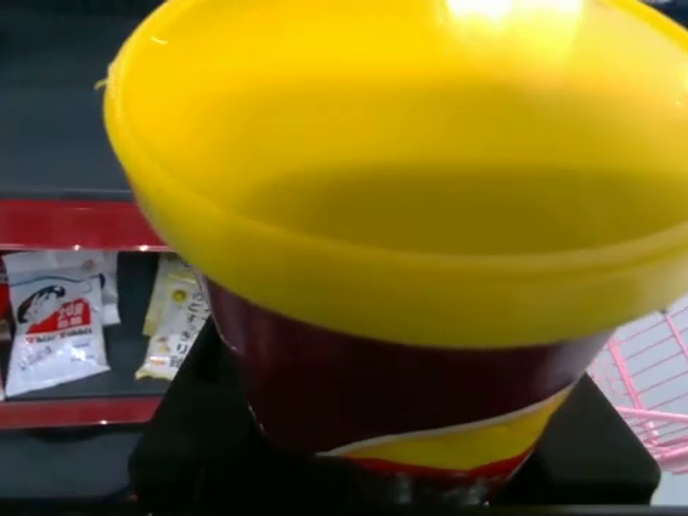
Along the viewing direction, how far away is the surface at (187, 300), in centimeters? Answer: Approximately 74.3 cm.
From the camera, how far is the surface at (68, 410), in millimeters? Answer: Approximately 665 mm.
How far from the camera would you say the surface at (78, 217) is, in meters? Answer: Approximately 0.344 m.
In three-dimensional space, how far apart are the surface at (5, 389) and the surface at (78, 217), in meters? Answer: Approximately 0.469 m.
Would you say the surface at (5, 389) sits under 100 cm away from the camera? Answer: Yes.
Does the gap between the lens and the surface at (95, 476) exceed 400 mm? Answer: Yes.
